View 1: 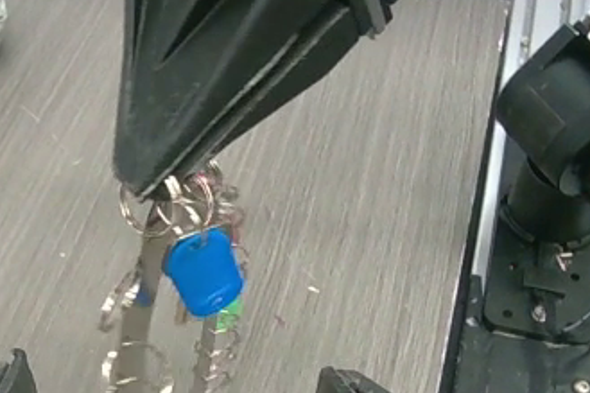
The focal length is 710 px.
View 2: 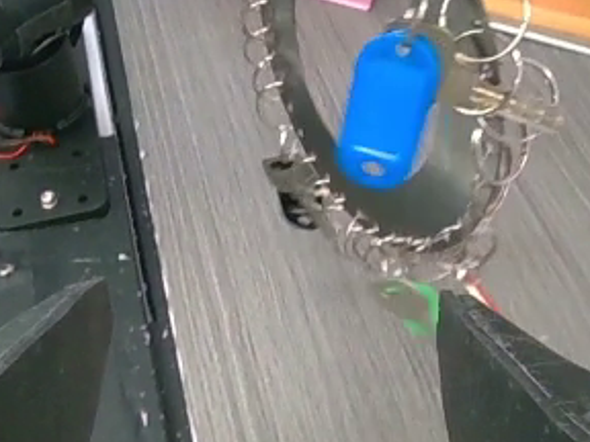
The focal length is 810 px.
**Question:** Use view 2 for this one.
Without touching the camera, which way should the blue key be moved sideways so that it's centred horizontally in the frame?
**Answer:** left

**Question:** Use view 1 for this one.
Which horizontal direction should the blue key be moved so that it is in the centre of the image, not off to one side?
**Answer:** right

